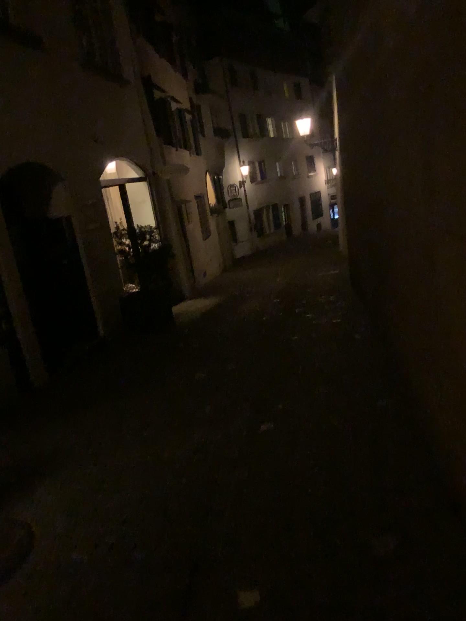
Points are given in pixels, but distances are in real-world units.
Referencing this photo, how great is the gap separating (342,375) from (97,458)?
82.9 inches

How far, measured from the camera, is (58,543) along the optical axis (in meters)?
2.61

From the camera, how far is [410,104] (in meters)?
2.45

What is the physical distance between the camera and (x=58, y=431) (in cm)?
401

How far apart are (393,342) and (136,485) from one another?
239 cm

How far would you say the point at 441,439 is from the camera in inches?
98.5

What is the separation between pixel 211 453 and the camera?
3363mm

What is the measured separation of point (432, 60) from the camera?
1962 mm

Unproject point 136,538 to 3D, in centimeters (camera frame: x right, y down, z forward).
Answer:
(-48, 117, 256)

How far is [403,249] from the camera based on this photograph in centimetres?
294

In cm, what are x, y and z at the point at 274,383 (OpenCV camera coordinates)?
(37, 70, 453)

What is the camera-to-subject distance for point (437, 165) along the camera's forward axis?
2113mm

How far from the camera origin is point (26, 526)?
2799 millimetres

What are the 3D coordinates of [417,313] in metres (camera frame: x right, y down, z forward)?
(1.00, 0.05, 2.76)
